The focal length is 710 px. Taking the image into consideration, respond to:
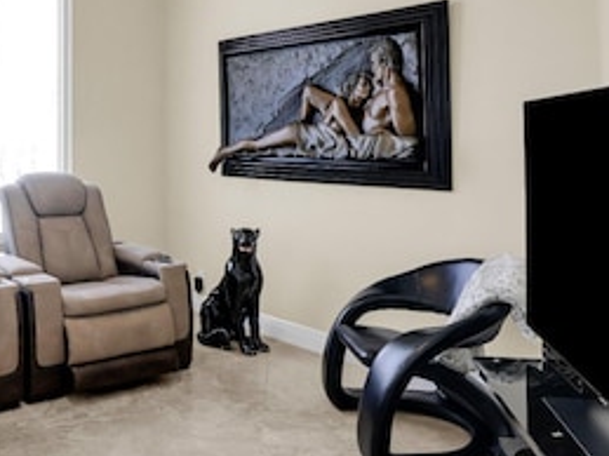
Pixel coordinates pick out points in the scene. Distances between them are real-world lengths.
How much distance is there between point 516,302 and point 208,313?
210 cm

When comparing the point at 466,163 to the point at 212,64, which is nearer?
the point at 466,163

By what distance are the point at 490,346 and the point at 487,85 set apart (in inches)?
50.4

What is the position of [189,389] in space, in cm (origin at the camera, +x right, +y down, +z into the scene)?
(-63, 84, 385)

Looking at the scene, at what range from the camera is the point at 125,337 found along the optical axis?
368 cm

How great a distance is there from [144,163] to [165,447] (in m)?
2.74

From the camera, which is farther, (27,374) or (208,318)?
(208,318)

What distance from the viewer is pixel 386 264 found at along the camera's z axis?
4.14 metres

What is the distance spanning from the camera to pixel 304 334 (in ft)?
15.3

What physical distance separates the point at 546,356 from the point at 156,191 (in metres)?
3.46

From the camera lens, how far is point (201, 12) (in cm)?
509

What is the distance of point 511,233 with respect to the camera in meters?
3.63

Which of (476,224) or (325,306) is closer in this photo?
(476,224)

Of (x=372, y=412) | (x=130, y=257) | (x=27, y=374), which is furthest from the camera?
(x=130, y=257)

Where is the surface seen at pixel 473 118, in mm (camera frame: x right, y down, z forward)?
(805, -554, 3696)

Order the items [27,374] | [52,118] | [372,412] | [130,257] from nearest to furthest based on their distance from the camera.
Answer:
[372,412] → [27,374] → [130,257] → [52,118]

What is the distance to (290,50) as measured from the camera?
444cm

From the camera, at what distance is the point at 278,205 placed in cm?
470

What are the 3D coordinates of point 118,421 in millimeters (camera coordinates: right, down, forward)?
(-878, 900, 3360)

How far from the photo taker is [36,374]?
137 inches

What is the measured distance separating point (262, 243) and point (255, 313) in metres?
0.54

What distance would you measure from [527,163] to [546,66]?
1069mm

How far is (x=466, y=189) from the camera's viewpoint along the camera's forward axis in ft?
12.3
